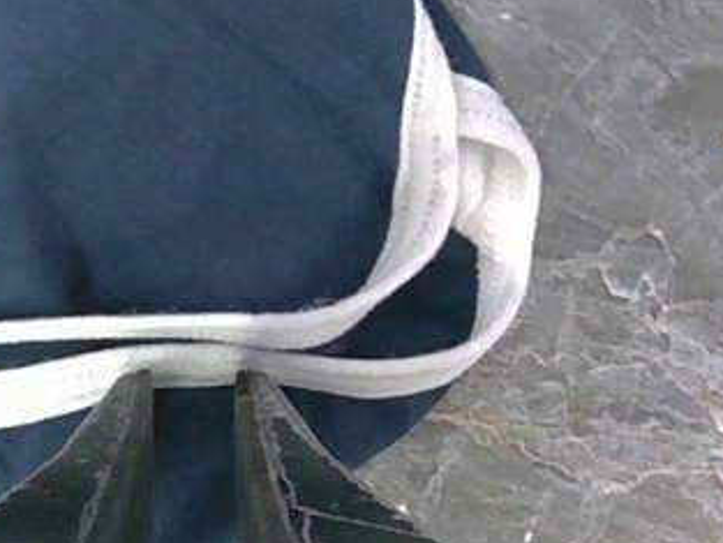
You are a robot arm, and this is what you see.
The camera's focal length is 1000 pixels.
Estimate the distance from the camera to the spot at pixel x=303, y=410. Give it in centimetres. Tell me briefly.
Roughly 15.0 centimetres from the viewpoint.
How far into the scene is the spot at pixel x=215, y=525, counting from the camera? Give it in centimetres. Tell me briefly.
It's roughly 15.5 centimetres from the lens.
What distance is there between the spot at pixel x=65, y=324 and the spot at pixel x=109, y=10? Give it in centimetres. Tell me briefly.
~4.5 centimetres
What depth would a depth sensor at the camera report for the spot at pixel x=474, y=259? Give it in centimetres. Tell me briefly.
Somewhere near 14.9 centimetres.
Is the gap between the camera and the spot at pixel x=65, y=324 smaller than 30 centimetres? (Y/N)
Y
Quick one: depth of the spot at pixel x=370, y=21? Give it in centimetres. Tell me briefly.
Around 13.9 centimetres.
depth of the spot at pixel x=444, y=40
Give it in centimetres. Tell me briefly.
14.1 centimetres, roughly.
